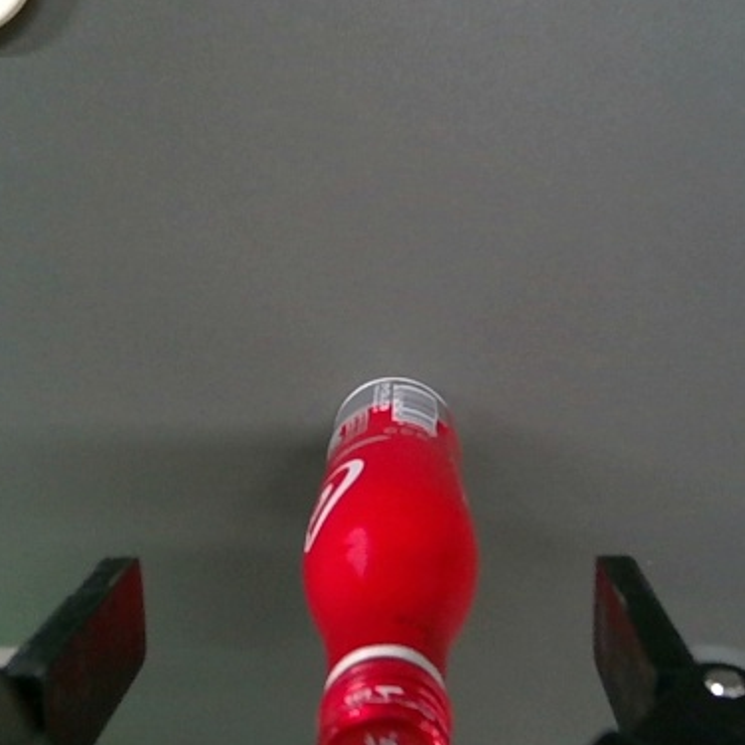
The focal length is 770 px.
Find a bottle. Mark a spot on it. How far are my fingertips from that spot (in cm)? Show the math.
Where the fingertips would meet: pixel (360, 570), depth: about 15.5 cm
Bottle: pixel (388, 549), depth: about 19.1 cm
Ahead = object depth - fingertip depth = 19.1 - 15.5 = 3.6 cm
Right of the fingertips: about 0.5 cm
Down from the fingertips: about 0.7 cm
Total distance = sqrt(ahead^2 + right^2 + down^2) = sqrt(3.6^2 + 0.5^2 + 0.7^2) = 3.7 cm
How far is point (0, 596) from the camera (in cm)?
33.8
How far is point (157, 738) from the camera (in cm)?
35.5
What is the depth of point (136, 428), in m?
0.325
